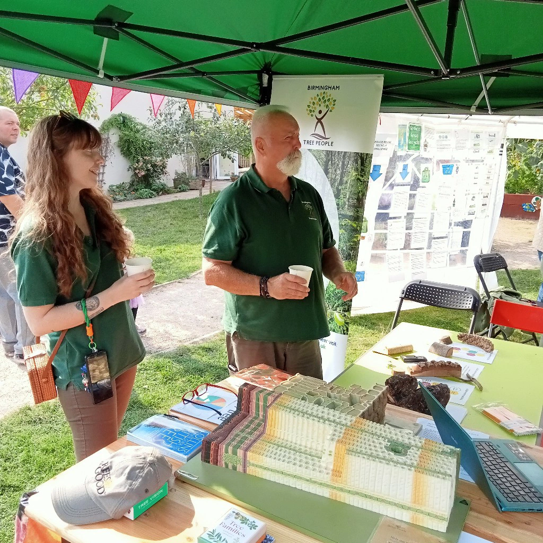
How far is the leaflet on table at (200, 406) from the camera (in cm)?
186.0
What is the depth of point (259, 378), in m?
2.096
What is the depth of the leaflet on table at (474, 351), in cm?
286.9
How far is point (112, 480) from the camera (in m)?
1.249
